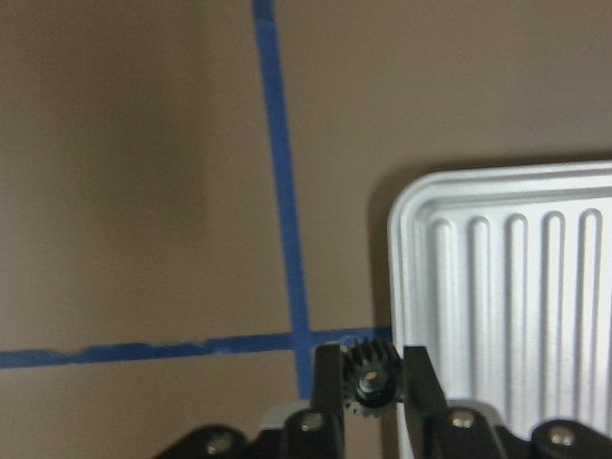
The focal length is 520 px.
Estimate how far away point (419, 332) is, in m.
0.299
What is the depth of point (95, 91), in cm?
26.6
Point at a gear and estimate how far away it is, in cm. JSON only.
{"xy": [371, 363], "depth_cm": 15.7}
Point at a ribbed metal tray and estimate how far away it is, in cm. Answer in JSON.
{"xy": [540, 285], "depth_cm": 29.9}
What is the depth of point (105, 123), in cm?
27.0
